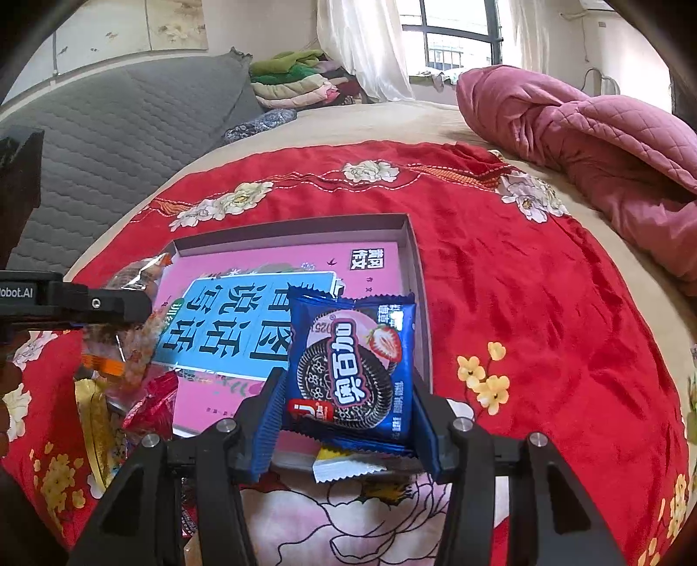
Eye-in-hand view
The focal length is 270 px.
Question: What depth does the camera see the white-edged yellow packet at pixel (343, 466) at? No need to be exact.
Answer: 10 cm

Question: Depth estimate for the blue strawberry cookie packet at pixel (350, 370), please. No need to be exact.
Answer: 10 cm

Question: Check whether the distance from the camera to the spot at pixel (545, 408) is below 20 cm. Answer yes or no.
Answer: yes

Question: What is the distance between the white-edged yellow packet at pixel (343, 466) and the blue strawberry cookie packet at pixel (350, 370), measured point to point? No need to be exact.
Answer: 4 cm

Question: Next: the spot at pixel (524, 448) or the spot at pixel (381, 208), which is closer to the camera?
Answer: the spot at pixel (524, 448)

